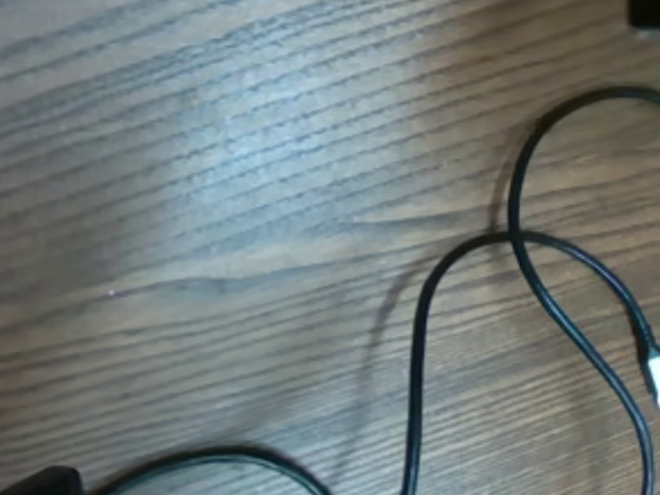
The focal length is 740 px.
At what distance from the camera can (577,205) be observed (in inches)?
12.51

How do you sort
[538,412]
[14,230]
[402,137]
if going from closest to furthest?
[14,230] → [402,137] → [538,412]

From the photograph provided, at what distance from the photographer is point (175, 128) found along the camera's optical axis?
28.1 centimetres

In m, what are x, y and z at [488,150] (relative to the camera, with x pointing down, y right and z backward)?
(-0.041, 0.068, -0.307)

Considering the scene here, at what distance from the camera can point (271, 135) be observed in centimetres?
28.9

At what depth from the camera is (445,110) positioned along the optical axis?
0.302 m

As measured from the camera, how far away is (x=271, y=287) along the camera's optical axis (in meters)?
0.293

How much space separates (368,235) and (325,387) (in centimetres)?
6.3

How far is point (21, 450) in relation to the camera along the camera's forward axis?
0.280 m

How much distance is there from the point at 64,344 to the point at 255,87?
0.114m

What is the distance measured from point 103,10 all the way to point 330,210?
0.105 meters

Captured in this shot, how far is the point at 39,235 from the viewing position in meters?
0.275

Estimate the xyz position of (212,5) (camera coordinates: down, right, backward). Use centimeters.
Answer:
(-8.8, -4.1, -28.1)

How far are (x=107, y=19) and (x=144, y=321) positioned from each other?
10.7 cm

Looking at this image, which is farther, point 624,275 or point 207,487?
point 624,275

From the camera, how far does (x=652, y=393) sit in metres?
0.332

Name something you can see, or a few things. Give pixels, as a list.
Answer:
- cables [518, 253]
